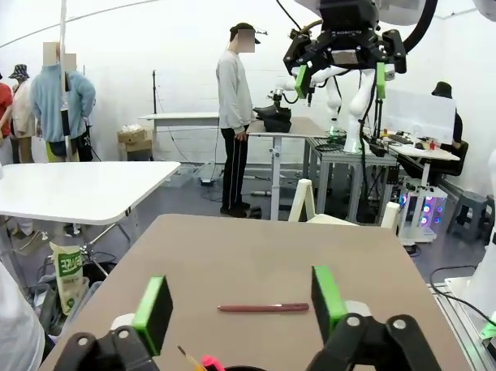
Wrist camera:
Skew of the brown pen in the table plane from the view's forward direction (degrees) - 88°
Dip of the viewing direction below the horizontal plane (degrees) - 20°
